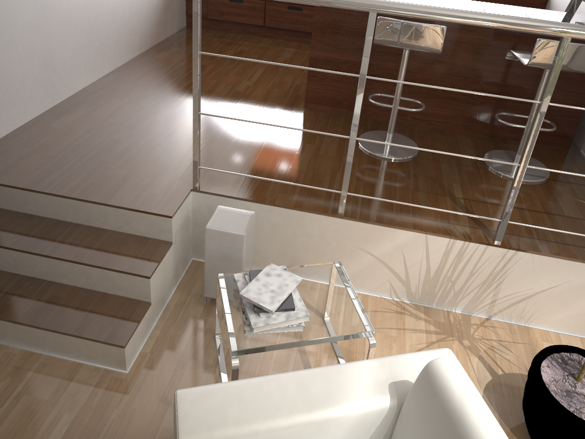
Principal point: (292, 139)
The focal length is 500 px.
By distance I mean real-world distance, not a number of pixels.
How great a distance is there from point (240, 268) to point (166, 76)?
213cm

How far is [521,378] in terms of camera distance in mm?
2247

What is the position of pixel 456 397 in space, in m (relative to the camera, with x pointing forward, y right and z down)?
(1.30, 0.42, 0.67)

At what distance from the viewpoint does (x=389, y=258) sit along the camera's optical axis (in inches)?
99.2

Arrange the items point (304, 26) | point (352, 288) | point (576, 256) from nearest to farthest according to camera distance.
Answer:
1. point (352, 288)
2. point (576, 256)
3. point (304, 26)

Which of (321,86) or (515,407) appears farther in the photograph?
(321,86)

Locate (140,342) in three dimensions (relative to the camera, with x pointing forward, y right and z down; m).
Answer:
(2.21, -0.67, 0.90)

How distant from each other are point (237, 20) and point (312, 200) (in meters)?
3.14

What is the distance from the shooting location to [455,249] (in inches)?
95.5

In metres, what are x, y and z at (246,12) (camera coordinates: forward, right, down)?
(5.16, -0.47, -1.31)

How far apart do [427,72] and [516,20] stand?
4.69 feet

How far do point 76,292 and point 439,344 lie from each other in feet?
5.58

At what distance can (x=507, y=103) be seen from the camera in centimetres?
336

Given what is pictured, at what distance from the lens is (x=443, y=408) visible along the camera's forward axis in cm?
130

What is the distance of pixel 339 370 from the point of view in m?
1.52

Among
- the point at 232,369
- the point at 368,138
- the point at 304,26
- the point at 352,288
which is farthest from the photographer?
the point at 304,26

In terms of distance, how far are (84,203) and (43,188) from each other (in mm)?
234

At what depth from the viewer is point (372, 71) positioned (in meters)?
3.44

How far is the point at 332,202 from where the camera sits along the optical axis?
257 centimetres

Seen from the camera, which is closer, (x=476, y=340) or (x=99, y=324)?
(x=99, y=324)

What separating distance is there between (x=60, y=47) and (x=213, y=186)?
1.54 metres

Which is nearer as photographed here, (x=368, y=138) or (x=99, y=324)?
(x=99, y=324)

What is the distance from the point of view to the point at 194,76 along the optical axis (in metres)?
2.31
